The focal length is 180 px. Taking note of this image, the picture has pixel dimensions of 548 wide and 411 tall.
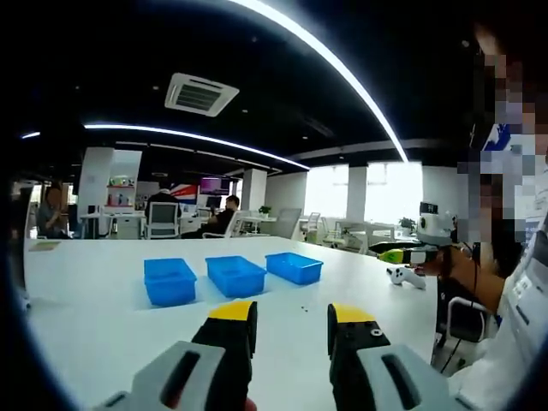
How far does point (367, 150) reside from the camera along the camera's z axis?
11.965 feet

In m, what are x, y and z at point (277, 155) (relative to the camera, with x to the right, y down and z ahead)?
(-0.241, -1.680, 4.434)

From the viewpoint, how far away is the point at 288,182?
17.593 ft

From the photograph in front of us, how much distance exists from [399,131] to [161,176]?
6166 mm

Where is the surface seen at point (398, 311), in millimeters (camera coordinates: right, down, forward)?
(266, 215, 337)

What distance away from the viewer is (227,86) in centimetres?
169.4

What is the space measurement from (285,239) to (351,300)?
3.225ft

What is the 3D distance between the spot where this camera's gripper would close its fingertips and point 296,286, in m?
0.403

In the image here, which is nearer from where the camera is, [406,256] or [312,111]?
[406,256]

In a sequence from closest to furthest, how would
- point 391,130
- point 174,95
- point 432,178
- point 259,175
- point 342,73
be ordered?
point 342,73 → point 174,95 → point 391,130 → point 432,178 → point 259,175

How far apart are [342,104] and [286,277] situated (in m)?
2.818

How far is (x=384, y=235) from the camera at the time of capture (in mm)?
1954

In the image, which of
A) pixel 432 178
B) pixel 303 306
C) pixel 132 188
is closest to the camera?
pixel 303 306

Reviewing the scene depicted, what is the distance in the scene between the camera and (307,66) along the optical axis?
5.179 feet

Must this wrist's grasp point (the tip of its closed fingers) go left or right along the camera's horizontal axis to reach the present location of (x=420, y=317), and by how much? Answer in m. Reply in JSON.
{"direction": "right", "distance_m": 0.309}

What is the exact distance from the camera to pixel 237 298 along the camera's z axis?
15.39 inches

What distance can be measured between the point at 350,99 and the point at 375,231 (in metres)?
1.968

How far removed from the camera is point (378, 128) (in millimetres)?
2837

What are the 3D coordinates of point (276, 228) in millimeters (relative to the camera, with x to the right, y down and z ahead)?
(-113, 76, 2000)

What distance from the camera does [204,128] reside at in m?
3.068

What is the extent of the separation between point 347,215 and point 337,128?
2.150 metres

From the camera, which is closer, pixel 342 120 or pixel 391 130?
pixel 391 130

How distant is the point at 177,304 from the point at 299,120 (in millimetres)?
3361

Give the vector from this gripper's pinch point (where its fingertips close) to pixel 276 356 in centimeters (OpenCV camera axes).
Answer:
(-1.3, 14.8, 8.9)

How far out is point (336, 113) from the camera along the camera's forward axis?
2.606 meters

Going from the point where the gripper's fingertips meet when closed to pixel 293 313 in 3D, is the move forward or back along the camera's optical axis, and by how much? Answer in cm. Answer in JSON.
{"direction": "forward", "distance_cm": 22.2}

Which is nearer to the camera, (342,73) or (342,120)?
(342,73)
